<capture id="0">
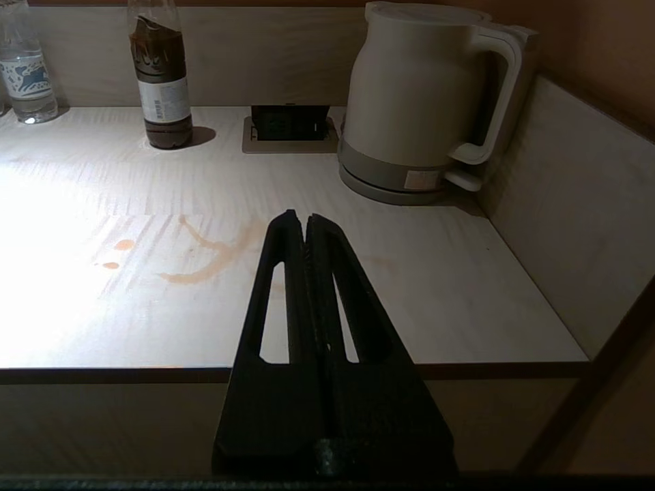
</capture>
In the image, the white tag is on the left.
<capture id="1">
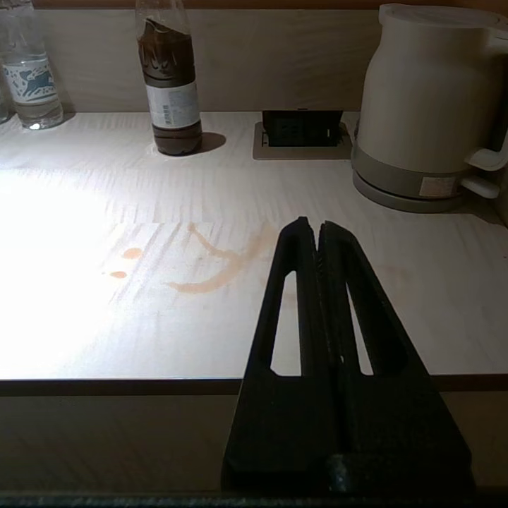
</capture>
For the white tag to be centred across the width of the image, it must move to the right.
